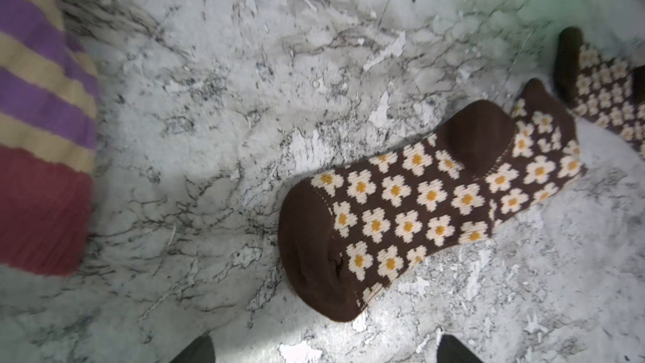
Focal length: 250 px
how far the sock at x=370, y=215 from gripper fingers
a: 5 centimetres
b: 14 centimetres
c: 8 centimetres
d: 23 centimetres
Answer: c
